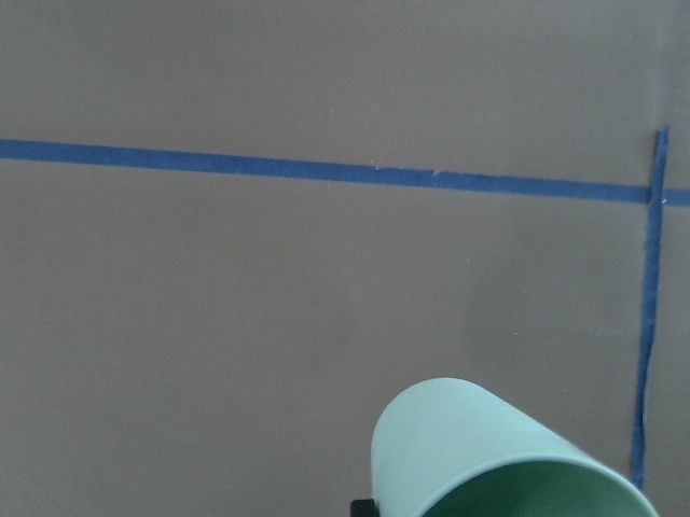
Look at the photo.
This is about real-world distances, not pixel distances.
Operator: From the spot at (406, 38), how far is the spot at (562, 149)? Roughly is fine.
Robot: 108mm.
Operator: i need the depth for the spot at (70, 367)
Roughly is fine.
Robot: 261mm.
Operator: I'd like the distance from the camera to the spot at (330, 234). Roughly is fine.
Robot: 274mm.
